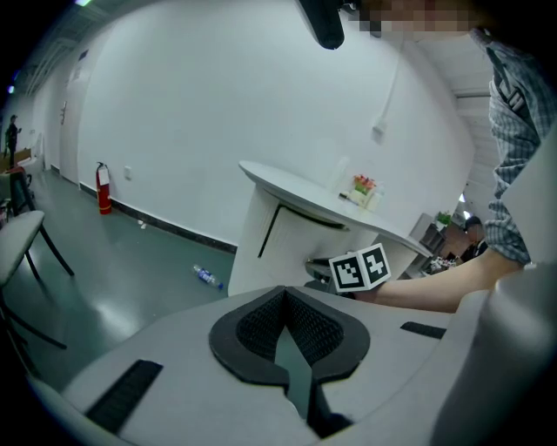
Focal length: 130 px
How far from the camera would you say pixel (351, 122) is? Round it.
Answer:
Approximately 67 centimetres.
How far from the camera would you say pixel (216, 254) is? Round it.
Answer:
Approximately 101 centimetres.
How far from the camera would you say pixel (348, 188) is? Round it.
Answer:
Approximately 86 centimetres.
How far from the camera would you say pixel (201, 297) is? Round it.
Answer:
Approximately 67 centimetres.
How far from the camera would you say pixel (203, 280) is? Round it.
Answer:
Approximately 77 centimetres.
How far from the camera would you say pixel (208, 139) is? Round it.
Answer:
Approximately 69 centimetres.
